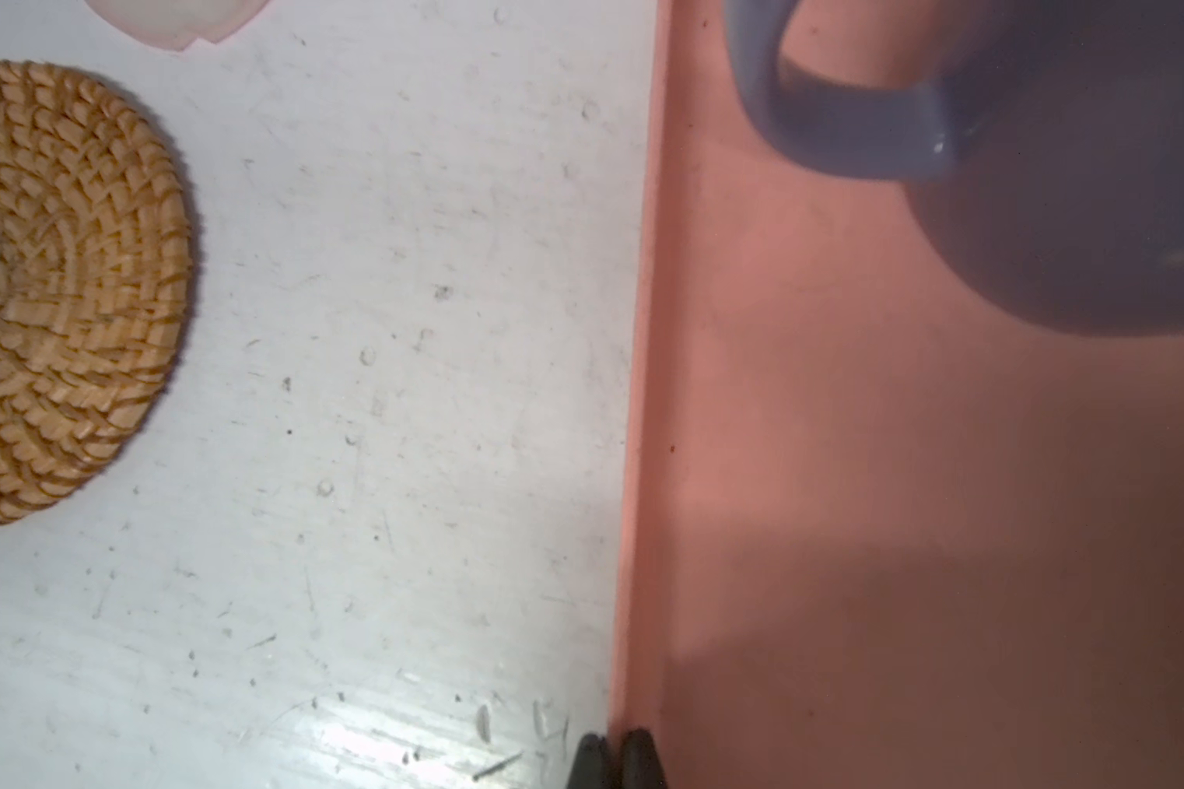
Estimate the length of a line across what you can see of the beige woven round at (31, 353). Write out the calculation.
Actual size ≈ 10.3 cm
Opposite edges: (31, 64), (31, 511)
Size in pixels = 511 - 64 = 447 px
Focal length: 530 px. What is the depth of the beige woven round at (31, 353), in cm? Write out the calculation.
Distance = focal length · actual size / size in pixels = 530 · 10.3 / 447 = 12.2 cm
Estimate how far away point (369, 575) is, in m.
0.114
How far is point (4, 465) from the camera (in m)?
0.119
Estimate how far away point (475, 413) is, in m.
0.114
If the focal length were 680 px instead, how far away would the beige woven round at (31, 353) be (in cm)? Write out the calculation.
Distance = focal length · actual size / size in pixels = 680 · 10.3 / 447 = 15.7 cm
